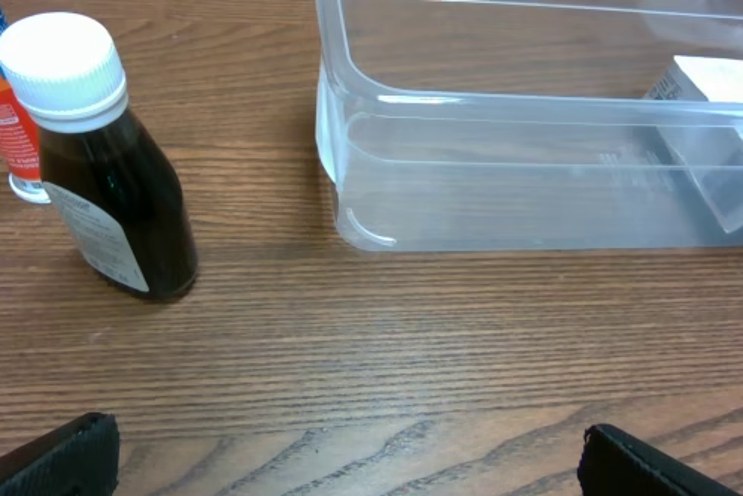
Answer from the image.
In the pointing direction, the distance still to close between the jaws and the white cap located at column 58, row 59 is 6.8 cm.
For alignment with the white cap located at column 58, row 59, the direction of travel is left.
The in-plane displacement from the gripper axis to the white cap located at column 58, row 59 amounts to 7.6 cm to the left and 6.7 cm up.
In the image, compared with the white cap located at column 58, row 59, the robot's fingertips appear lower.
